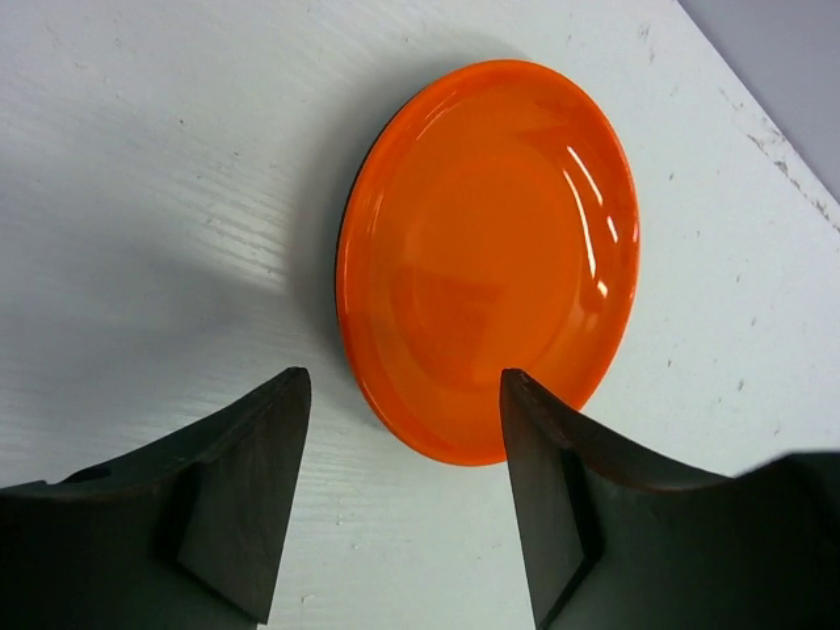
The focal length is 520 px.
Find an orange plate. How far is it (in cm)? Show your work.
Position in the image: (488, 246)
Opposite edges: (447, 460), (527, 63)
Span in the image = sqrt((527 - 447)^2 + (460 - 63)^2) = 405 px
Physical span ≈ 14.6 cm
Distance = focal length * physical span / span in the image = 520 * 14.6 / 405 = 18.7 cm
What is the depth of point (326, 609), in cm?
20.7
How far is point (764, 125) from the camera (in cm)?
31.2
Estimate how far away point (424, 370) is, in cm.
19.6
